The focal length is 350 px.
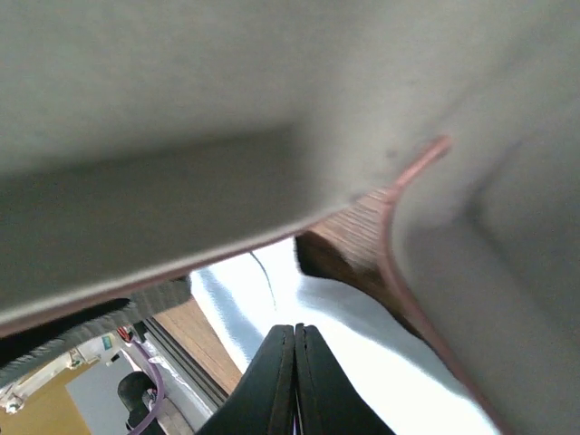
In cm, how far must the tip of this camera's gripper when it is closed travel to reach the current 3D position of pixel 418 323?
3.4

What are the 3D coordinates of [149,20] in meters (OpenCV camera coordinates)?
(-0.019, -0.027, 0.048)

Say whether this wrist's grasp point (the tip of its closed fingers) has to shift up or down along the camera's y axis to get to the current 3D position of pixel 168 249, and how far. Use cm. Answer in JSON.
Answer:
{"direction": "up", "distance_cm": 2.9}

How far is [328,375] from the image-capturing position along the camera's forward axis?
6.5 centimetres

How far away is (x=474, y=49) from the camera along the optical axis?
0.150 feet

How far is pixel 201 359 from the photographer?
266 mm

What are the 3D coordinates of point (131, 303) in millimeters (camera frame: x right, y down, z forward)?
(-41, 23, 93)

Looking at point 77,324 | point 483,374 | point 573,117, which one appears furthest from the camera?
point 77,324

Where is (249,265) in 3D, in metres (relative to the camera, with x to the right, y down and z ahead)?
(-0.013, 0.016, 0.121)

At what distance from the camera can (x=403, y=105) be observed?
0.184 ft

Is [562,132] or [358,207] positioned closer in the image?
[562,132]

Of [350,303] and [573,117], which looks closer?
[573,117]

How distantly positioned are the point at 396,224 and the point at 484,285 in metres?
0.019

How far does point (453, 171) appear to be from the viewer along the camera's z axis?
5.6 cm

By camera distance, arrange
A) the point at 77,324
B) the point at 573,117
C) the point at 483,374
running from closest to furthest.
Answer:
the point at 573,117, the point at 483,374, the point at 77,324

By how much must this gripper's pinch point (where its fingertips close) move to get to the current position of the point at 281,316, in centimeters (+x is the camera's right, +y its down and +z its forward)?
(-0.4, 0.0, 2.6)

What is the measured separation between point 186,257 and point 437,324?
2.09 inches

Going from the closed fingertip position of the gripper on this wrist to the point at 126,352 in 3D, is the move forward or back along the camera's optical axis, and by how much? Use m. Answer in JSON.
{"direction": "forward", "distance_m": 0.676}

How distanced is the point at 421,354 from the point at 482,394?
0.54 inches

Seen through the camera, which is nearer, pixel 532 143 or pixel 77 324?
pixel 532 143

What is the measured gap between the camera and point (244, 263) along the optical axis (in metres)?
0.123

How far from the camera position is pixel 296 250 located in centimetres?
9.7

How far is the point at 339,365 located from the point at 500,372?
0.103 feet

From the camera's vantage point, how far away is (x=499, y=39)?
43 mm

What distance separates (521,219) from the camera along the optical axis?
0.052m

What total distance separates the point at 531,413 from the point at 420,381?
0.023 meters

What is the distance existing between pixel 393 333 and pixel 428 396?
0.72 inches
